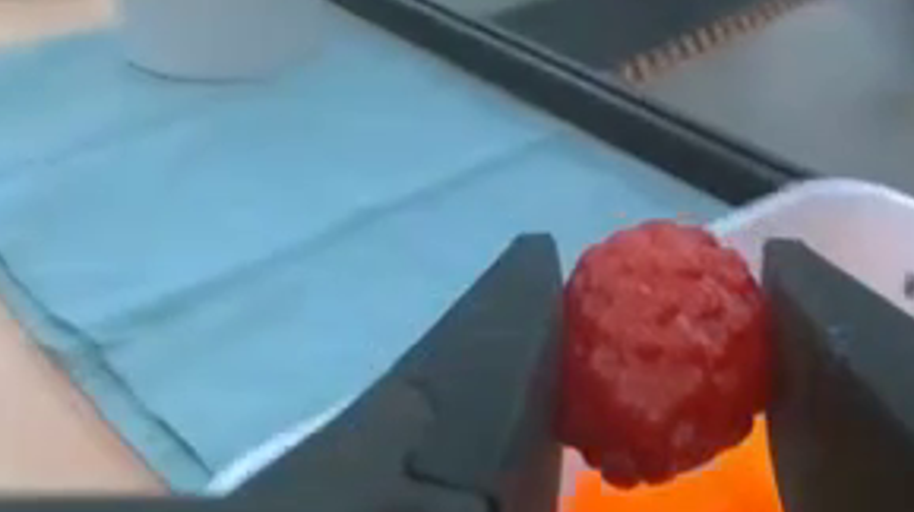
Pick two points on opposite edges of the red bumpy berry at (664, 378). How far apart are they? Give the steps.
Actual span: about 2.6 cm
Edge pixels: (657, 481), (676, 223)
Apparent span = sqrt((676 - 657)^2 + (481 - 223)^2) = 259 px
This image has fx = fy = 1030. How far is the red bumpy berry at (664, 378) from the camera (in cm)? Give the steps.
Distance from the camera = focal length * actual span / apparent span = 1030 * 2.6 / 259 = 10.3 cm
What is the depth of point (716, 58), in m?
2.54
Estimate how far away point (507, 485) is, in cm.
6.3
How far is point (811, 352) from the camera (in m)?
0.09
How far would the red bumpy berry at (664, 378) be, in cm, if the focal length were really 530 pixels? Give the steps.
Distance from the camera = focal length * actual span / apparent span = 530 * 2.6 / 259 = 5.3 cm
